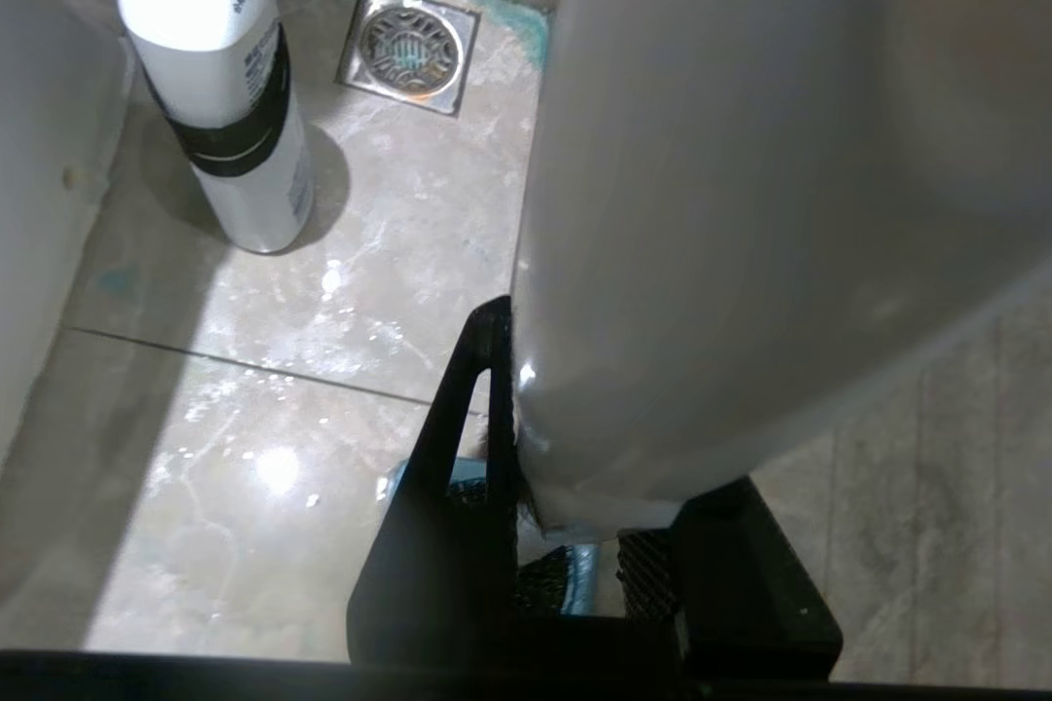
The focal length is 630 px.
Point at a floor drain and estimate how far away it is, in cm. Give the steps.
Pixel: (406, 40)
Endpoints: (347, 36), (467, 64)
Apparent size = √((467 − 347)² + (64 − 36)²) = 123 px
True size ≈ 10.0 cm
Distance from the camera = focal length × true size ÷ apparent size = 630 × 10.0 ÷ 123 = 51.2 cm
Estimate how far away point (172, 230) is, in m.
0.45
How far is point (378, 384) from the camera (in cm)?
46.2
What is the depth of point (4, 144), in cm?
34.1
